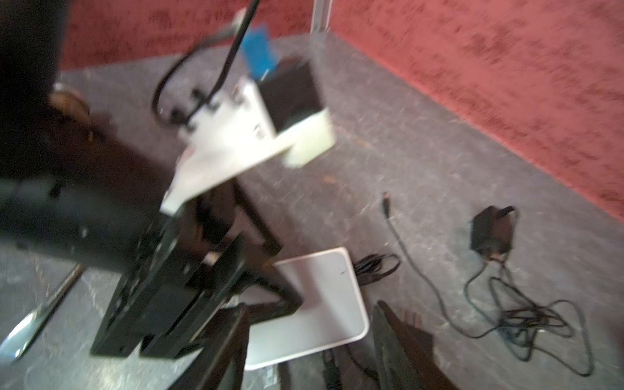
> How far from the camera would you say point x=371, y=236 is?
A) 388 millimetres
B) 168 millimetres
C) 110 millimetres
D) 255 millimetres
D
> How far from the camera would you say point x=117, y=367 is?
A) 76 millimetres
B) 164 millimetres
B
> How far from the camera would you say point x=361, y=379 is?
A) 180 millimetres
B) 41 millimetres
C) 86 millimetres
A
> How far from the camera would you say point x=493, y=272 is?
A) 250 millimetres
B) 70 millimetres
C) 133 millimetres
A
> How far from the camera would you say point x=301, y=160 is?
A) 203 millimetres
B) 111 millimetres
B
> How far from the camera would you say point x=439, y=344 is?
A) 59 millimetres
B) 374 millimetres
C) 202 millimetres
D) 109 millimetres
C
